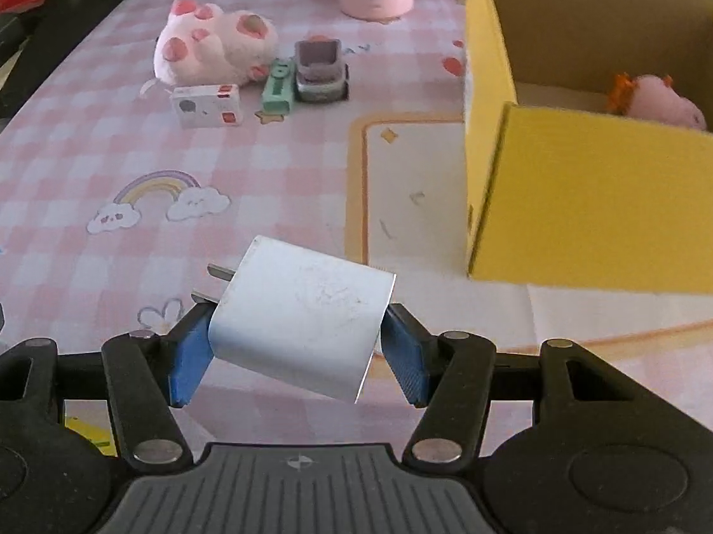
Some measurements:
Camera-to-small white box seen at 202,106 range (cm)? 37.2
Do you know how wide the small white box seen at 202,106 is (cm)? 3.5
